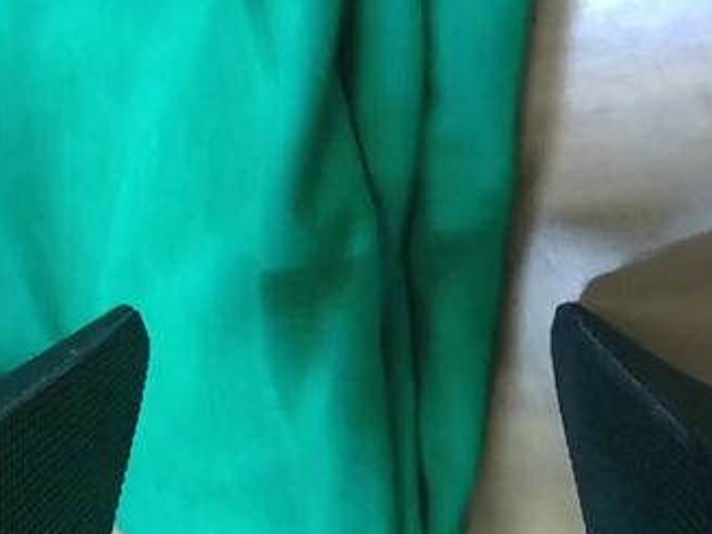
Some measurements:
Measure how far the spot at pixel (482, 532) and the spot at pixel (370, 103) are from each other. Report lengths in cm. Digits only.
9.7
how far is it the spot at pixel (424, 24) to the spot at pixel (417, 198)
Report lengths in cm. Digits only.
3.1
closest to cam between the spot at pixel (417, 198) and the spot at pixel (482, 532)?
spot at pixel (417, 198)
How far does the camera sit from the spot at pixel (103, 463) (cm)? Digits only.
13.0
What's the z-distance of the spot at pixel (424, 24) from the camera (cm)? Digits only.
13.8
